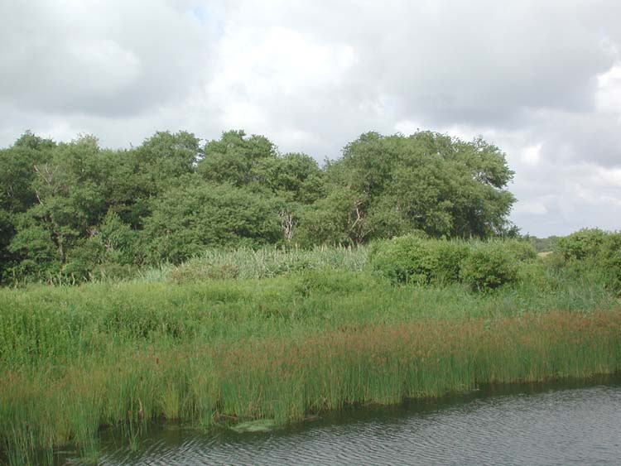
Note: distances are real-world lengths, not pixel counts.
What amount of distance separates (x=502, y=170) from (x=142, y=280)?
27.6 metres

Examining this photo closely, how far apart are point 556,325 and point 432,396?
313 centimetres

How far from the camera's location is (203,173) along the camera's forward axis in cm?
3603

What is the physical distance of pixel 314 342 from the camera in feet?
30.2

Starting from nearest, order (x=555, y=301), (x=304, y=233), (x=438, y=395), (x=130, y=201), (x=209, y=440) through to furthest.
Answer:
(x=209, y=440) → (x=438, y=395) → (x=555, y=301) → (x=304, y=233) → (x=130, y=201)

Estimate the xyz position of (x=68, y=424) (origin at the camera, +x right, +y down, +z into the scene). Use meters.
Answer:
(-2.82, 2.23, 7.04)

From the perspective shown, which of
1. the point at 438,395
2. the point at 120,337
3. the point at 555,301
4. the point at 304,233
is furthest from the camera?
the point at 304,233

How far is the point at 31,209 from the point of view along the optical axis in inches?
1241

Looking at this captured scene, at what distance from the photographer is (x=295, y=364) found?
825cm

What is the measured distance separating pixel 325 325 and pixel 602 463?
19.0 feet

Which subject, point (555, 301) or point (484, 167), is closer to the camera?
point (555, 301)

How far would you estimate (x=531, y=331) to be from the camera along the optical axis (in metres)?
10.4

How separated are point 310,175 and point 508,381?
2884 cm

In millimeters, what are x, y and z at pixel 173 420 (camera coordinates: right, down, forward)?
(-1778, 2438, 7840)

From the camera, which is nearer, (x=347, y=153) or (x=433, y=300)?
(x=433, y=300)

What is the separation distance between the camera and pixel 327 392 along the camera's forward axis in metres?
8.27

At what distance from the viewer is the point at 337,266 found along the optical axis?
2070 cm

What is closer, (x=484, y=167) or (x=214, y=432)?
(x=214, y=432)

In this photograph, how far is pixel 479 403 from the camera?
27.9ft

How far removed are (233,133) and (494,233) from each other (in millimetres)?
17969

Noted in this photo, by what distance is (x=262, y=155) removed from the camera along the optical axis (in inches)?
1538

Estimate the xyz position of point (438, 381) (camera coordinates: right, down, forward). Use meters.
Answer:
(1.89, 2.19, 8.94)

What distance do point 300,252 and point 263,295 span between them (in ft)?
28.8
